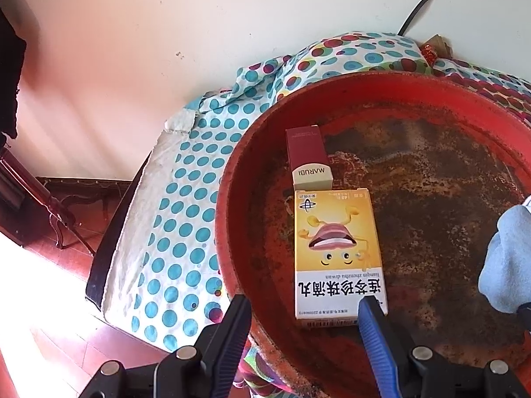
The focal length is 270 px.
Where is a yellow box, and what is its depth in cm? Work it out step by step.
Pixel: (335, 243)
Opposite edges: (295, 259), (380, 256)
Size in pixels = √((380 − 295)² + (259 − 256)²) = 85 px
Physical size ≈ 4.9 cm
Distance from the camera = focal length × physical size ÷ size in pixels = 270 × 4.9 ÷ 85 = 15.6 cm
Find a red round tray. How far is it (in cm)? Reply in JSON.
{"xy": [443, 159], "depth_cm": 22.4}
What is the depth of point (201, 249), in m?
0.365
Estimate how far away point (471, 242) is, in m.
0.181
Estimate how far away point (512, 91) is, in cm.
29.4
